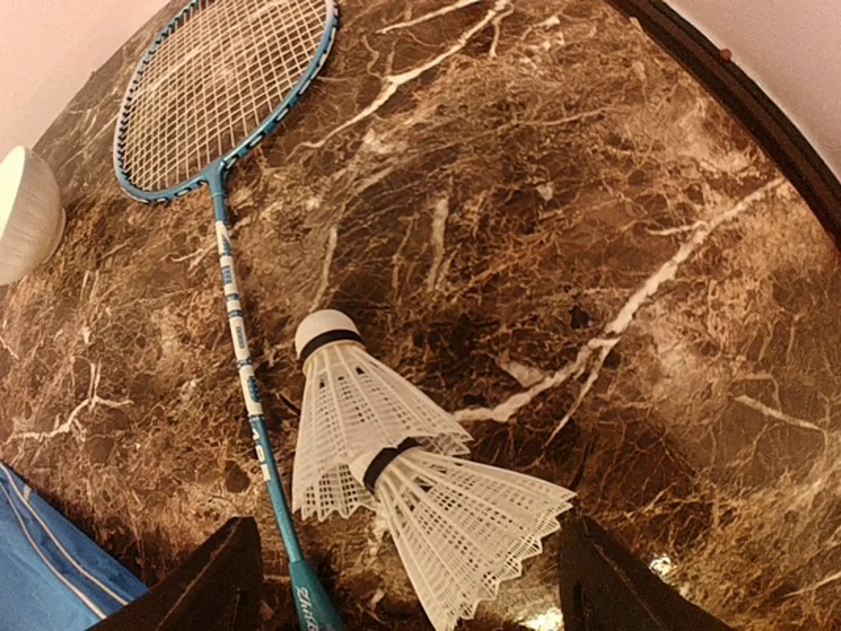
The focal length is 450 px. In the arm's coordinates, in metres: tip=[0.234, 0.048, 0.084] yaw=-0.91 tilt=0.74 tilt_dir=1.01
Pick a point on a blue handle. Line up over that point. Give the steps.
Blue handle: pixel (317, 611)
Where the gripper would land: (450, 513)
Offset right in the picture ≈ -0.059 m
Offset up in the picture ≈ -0.052 m
Picture right, in the arm's axes = (cos(yaw), sin(yaw)) = (cos(-0.91), sin(-0.91)) = (0.614, -0.790)
Picture up, in the arm's axes = (-sin(yaw), cos(yaw)) = (0.790, 0.614)
Move = offset right × picture right + offset up × picture up = -0.059 × (0.614, -0.790) + (-0.052) × (0.790, 0.614) = (-0.077, 0.015) m
New position = tip + move = (0.234, 0.048) + (-0.077, 0.015) = (0.157, 0.063) m
Distance to move = √((-0.077)² + 0.015²) = 0.078 m
Lined up to begin with (within 0.02 m)? 0.078 ≥ 0.02, so no
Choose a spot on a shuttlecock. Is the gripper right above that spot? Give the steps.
Shuttlecock: pixel (360, 408)
Where the gripper would land: (450, 513)
Offset right in the picture ≈ -0.031 m
Offset up in the picture ≈ 0.034 m
Picture right, in the arm's axes = (cos(yaw), sin(yaw)) = (cos(-0.91), sin(-0.91)) = (0.614, -0.790)
Picture up, in the arm's axes = (-sin(yaw), cos(yaw)) = (0.790, 0.614)
Move = offset right × picture right + offset up × picture up = -0.031 × (0.614, -0.790) + 0.034 × (0.790, 0.614) = (0.008, 0.045) m
New position = tip + move = (0.234, 0.048) + (0.008, 0.045) = (0.242, 0.093) m
Distance to move = √(0.008² + 0.045²) = 0.046 m
Lined up (within 0.02 m)? 0.046 ≥ 0.02, so no
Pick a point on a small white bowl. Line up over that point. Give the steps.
Small white bowl: pixel (30, 197)
Where the gripper would land: (450, 513)
Offset right in the picture ≈ -0.303 m
Offset up in the picture ≈ 0.175 m
Picture right, in the arm's axes = (cos(yaw), sin(yaw)) = (cos(-0.91), sin(-0.91)) = (0.614, -0.790)
Picture up, in the arm's axes = (-sin(yaw), cos(yaw)) = (0.790, 0.614)
Move = offset right × picture right + offset up × picture up = -0.303 × (0.614, -0.790) + 0.175 × (0.790, 0.614) = (-0.048, 0.347) m
New position = tip + move = (0.234, 0.048) + (-0.048, 0.347) = (0.186, 0.395) m
Distance to move = √((-0.048)² + 0.347²) = 0.350 m
Lined up to begin with (within 0.02 m)? 0.350 ≥ 0.02, so no
